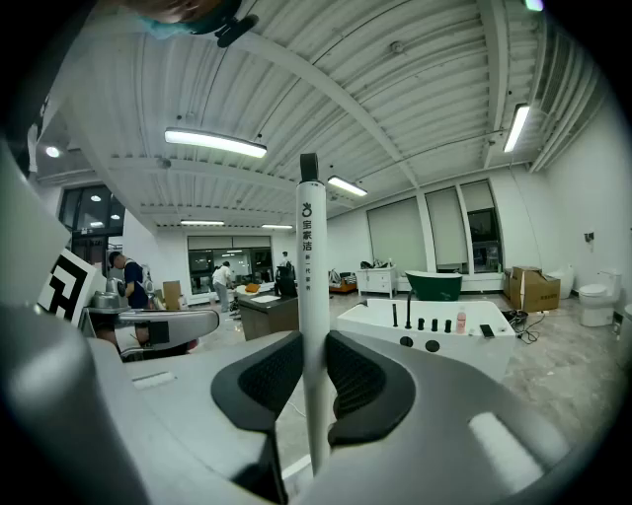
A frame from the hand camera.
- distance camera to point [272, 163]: 7.0 ft
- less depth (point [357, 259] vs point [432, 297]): point [432, 297]
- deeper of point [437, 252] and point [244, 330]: point [437, 252]
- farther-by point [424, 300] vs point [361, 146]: 2.4 ft
